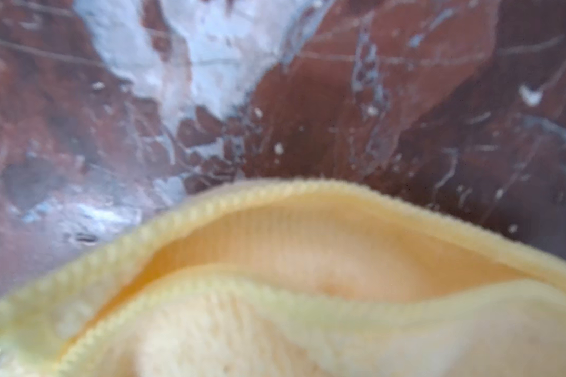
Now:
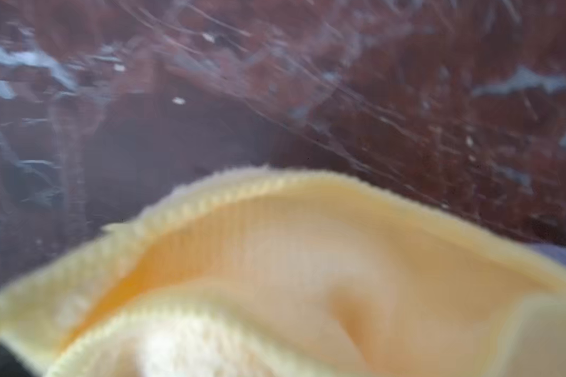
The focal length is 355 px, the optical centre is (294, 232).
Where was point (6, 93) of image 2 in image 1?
out of view
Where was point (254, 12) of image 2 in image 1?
out of view
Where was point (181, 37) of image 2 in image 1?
out of view
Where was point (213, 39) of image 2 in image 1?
out of view
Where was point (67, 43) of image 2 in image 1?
out of view
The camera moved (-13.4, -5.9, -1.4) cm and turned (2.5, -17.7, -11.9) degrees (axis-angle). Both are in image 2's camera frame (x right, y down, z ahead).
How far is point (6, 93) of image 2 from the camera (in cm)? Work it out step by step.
Same point in image 1: out of view, so can't triangulate
Estimated depth ~ 17.8 cm
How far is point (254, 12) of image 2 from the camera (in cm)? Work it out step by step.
Same point in image 1: out of view, so can't triangulate
Estimated depth ~ 11.8 cm
